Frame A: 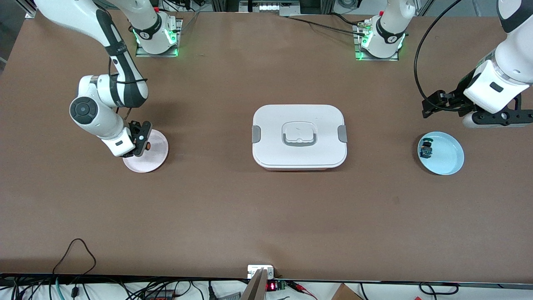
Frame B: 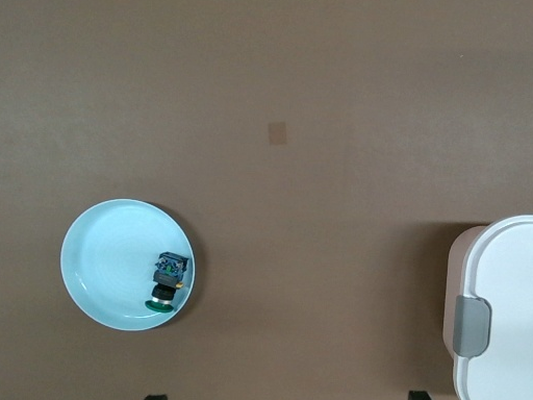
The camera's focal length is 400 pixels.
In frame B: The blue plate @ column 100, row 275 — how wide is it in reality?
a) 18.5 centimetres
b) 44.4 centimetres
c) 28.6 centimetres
a) 18.5 centimetres
